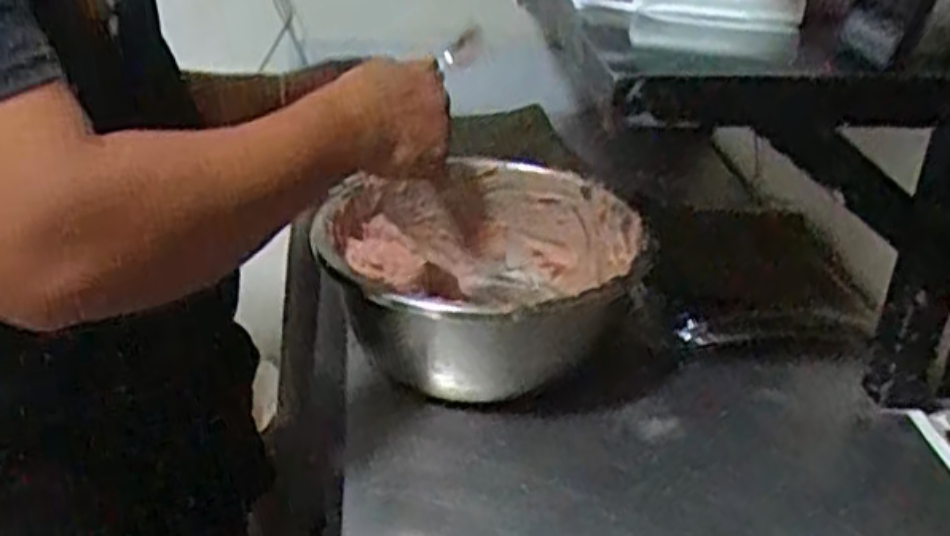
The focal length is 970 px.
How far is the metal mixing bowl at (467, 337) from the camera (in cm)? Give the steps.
Edges: (314, 257), (648, 257)
Physical size: about 30.0 cm
Apparent size = 648 - 314 = 334 px
Depth = focal length * physical size / apparent size = 970 * 30.0 / 334 = 87.1 cm
